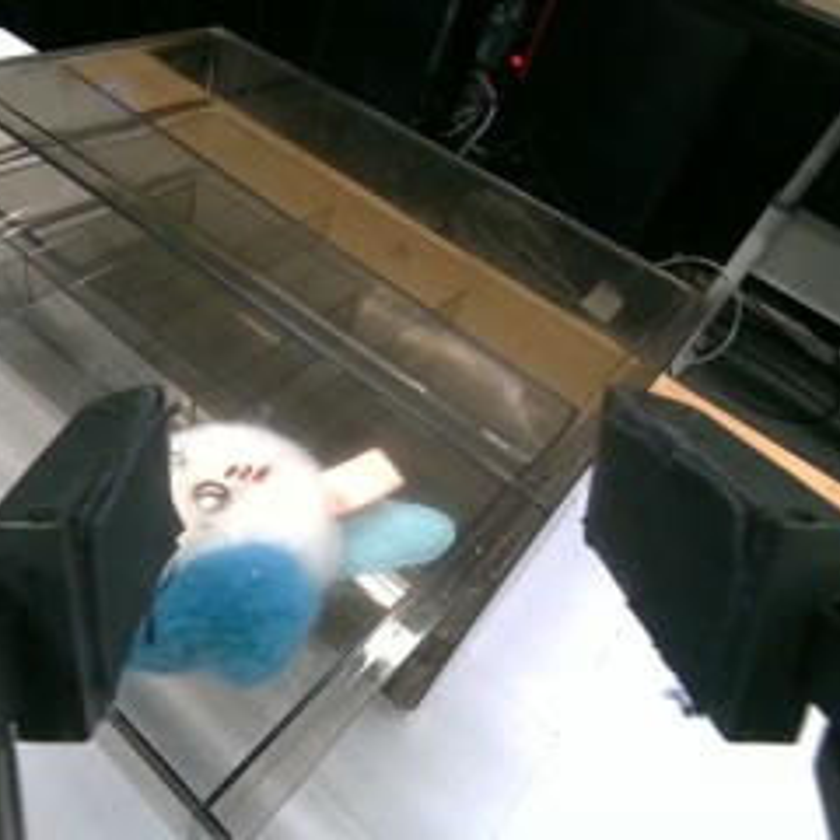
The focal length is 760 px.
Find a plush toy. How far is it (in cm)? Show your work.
Pixel: (292, 526)
Endpoints: (277, 674), (317, 464)
Span in the image = √((317 - 277)² + (674 - 464)²) = 214 px
Actual span ≈ 4.2 cm
Distance from the camera = focal length · actual span / span in the image = 760 · 4.2 / 214 = 14.9 cm
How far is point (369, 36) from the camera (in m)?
1.398
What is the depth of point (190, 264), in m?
0.203
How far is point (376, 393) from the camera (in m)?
0.184
